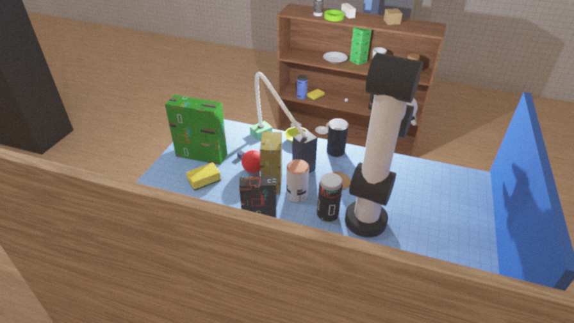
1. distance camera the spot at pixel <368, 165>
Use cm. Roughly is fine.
101 centimetres
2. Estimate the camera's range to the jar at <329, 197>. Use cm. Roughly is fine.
110 centimetres
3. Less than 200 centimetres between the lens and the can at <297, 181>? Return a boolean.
true
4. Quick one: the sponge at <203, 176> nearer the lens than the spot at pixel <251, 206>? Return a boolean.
false
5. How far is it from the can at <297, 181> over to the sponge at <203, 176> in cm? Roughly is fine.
31 centimetres
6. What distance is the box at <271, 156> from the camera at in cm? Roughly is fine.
117 centimetres
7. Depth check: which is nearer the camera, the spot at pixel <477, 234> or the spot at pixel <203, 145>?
the spot at pixel <477, 234>
